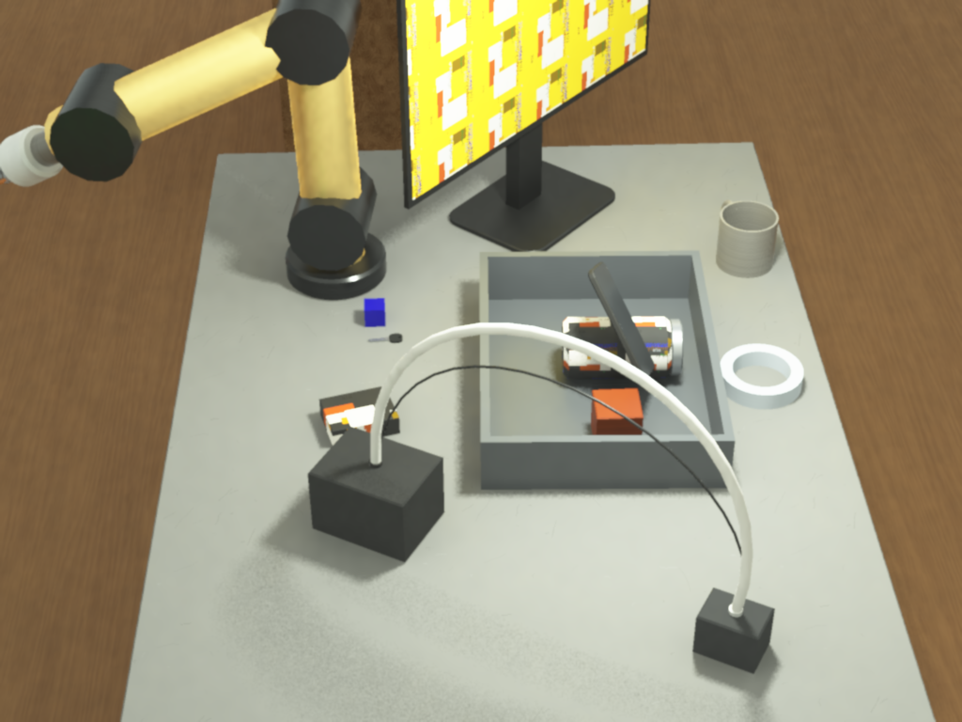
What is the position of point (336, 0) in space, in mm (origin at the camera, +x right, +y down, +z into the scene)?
(-182, -454, 2141)

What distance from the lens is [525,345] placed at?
2.268 meters

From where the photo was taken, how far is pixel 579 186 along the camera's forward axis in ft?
8.436

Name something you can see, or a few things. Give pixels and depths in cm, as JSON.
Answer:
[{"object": "phone", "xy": [620, 319], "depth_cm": 210.3}]

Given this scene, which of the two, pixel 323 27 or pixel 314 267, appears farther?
pixel 314 267

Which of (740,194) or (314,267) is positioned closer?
(314,267)

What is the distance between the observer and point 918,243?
11.940 feet

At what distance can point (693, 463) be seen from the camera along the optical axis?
2.021 m

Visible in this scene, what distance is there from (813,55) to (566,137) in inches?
29.96

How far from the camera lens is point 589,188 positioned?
2567 millimetres

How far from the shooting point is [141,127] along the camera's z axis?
2.146 meters

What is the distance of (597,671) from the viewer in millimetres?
1816

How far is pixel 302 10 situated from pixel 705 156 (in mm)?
808

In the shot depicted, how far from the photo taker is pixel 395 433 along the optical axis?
2127 mm

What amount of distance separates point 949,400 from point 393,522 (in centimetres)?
163.9

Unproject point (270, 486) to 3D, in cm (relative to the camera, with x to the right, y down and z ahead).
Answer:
(-25.5, 15.2, 205.3)

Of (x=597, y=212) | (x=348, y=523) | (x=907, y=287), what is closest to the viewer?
(x=348, y=523)

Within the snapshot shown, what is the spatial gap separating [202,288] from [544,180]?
55.5 cm
